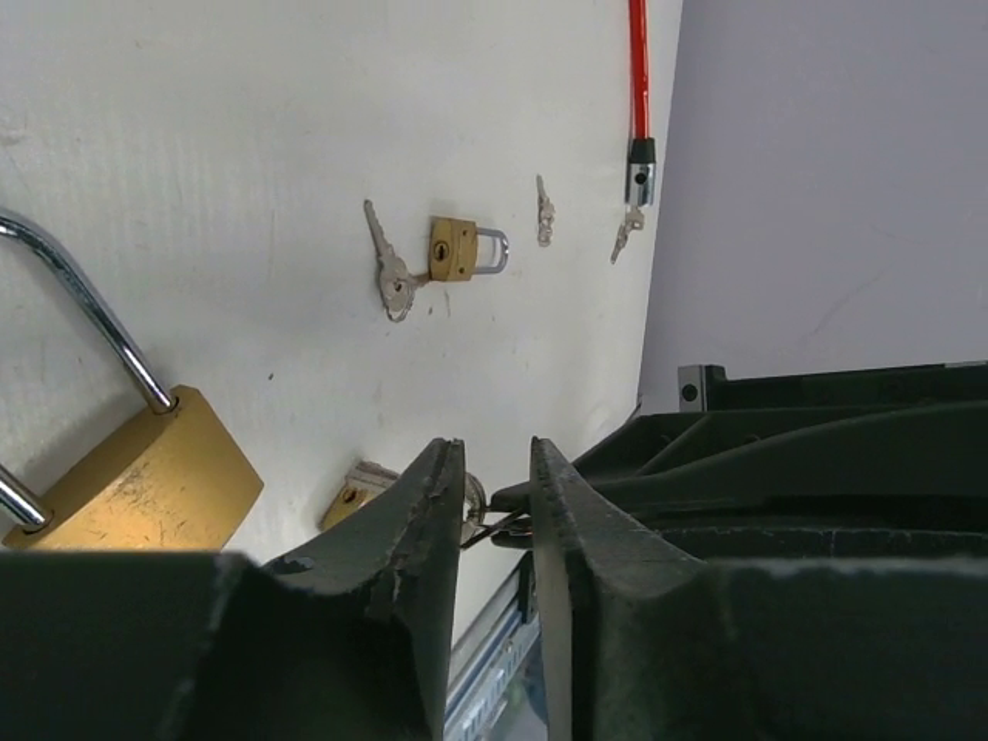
Question: How much approach distance remains between the fingertips and the smaller brass padlock at (454, 240)?
Answer: Approximately 14.9cm.

Question: Looking down the gripper's axis, how far ahead of the tips is the thin steel shackle at (22, 230)?
Answer: Approximately 2.6cm.

Question: How far does the smaller brass padlock at (454, 240) sit to either side of the jaws?
Answer: Left by 2.1cm.

Question: How far should you strafe to line up with the long-shackled padlock at (170, 482)?
Answer: Left by 8.9cm.

Question: How far must the arm move sideways so the gripper is aligned with the thin steel shackle at (22, 230)?
Answer: Left by 10.5cm.

Question: What's the camera depth reading for the long-shackled padlock at (170, 482)?
Answer: Approximately 16.4cm.

